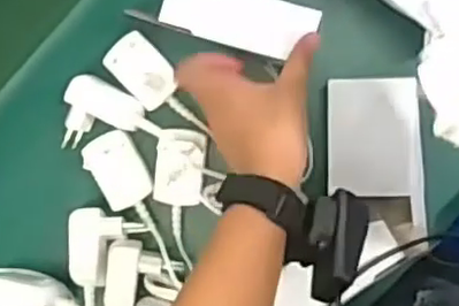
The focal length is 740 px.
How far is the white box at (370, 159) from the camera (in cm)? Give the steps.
Endpoints: (395, 78), (401, 242)
True span ≈ 12.7 cm
Span in the image = sqrt((401 - 395)^2 + (242 - 78)^2) = 164 px
Depth = focal length * true span / span in the image = 740 * 12.7 / 164 = 57.3 cm
